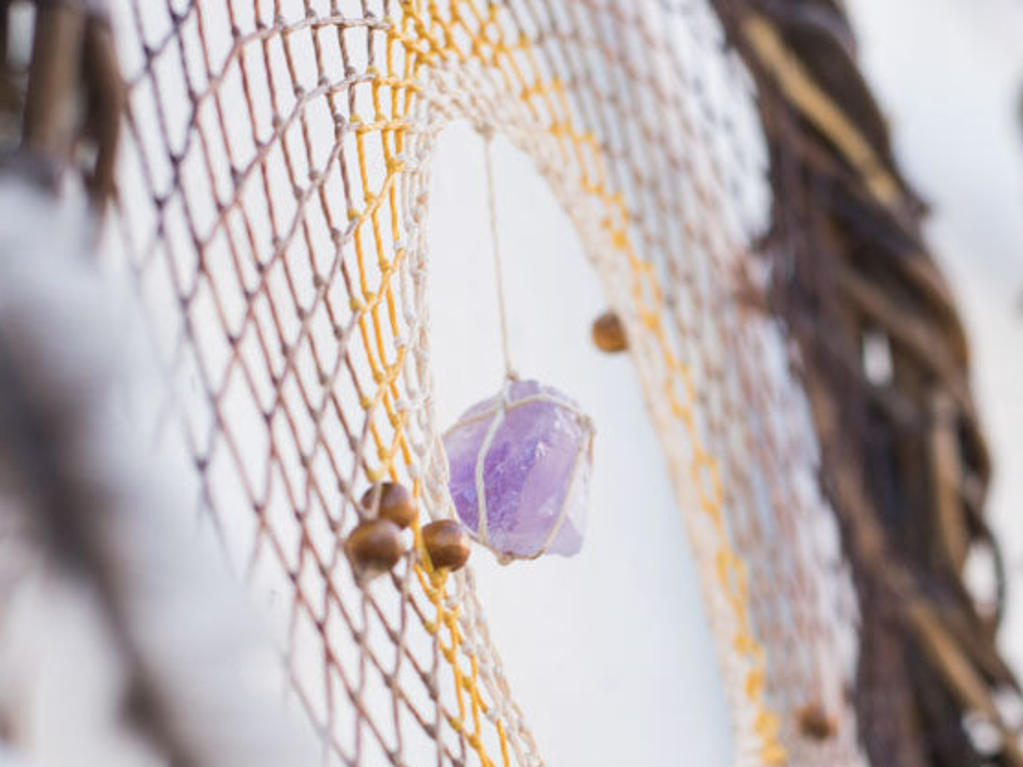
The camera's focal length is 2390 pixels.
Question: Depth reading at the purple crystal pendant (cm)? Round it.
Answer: 38

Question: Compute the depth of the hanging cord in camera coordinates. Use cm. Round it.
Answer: 42

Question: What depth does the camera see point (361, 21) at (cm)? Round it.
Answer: 38

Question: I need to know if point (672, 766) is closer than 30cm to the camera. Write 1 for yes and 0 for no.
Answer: 0

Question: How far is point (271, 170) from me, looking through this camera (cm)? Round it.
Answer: 36

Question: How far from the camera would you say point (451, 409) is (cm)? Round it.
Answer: 39

